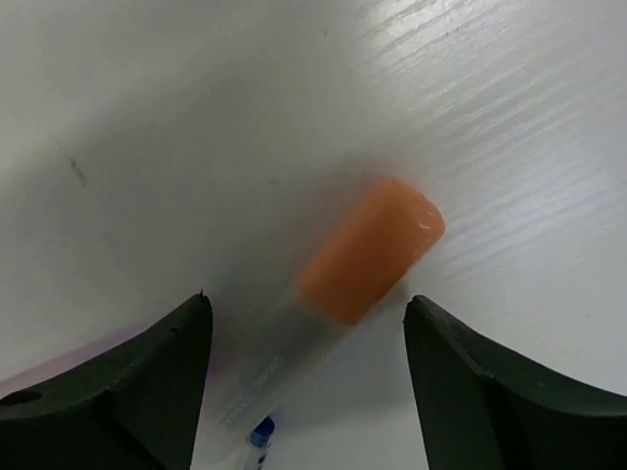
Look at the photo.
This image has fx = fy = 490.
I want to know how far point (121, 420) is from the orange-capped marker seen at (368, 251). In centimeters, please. 7.6 centimeters
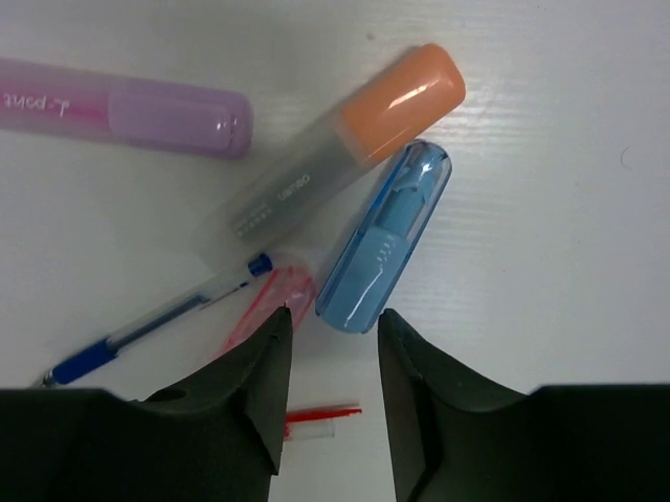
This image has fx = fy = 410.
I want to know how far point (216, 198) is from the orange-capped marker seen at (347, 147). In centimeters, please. 5.8 centimeters
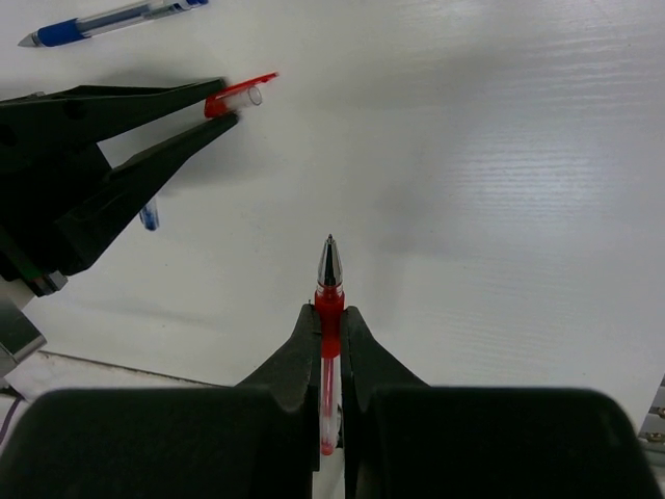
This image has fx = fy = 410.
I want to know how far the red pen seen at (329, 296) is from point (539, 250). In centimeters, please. 14.7 centimeters
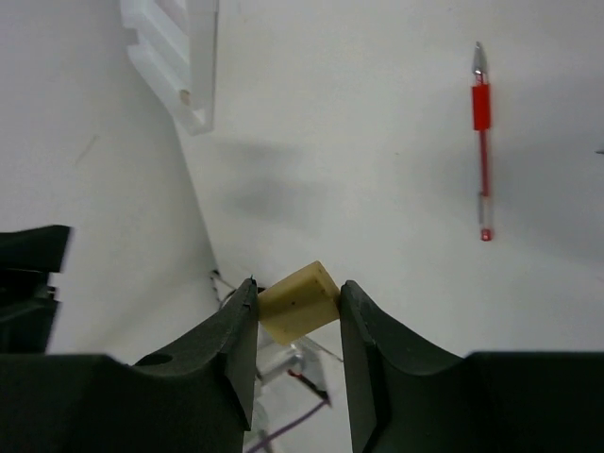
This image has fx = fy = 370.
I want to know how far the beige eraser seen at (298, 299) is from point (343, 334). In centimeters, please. 2.2 centimeters
